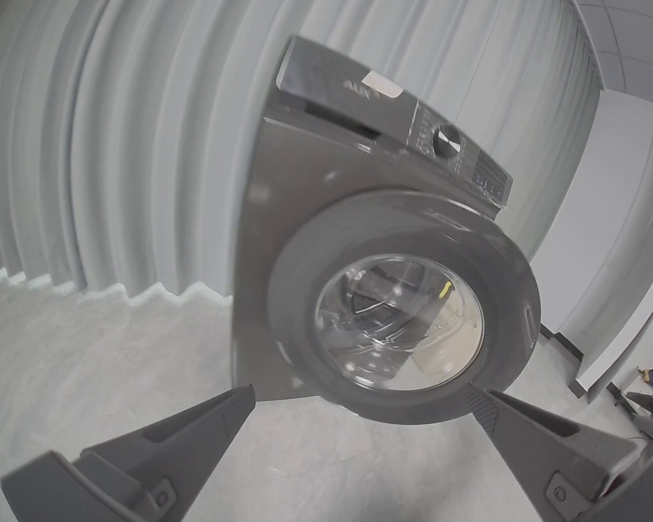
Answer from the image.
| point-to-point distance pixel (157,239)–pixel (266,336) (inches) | 25.6 |
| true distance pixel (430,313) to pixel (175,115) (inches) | 39.5 |
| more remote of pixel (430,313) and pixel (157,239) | pixel (157,239) |
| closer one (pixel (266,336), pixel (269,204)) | pixel (269,204) |
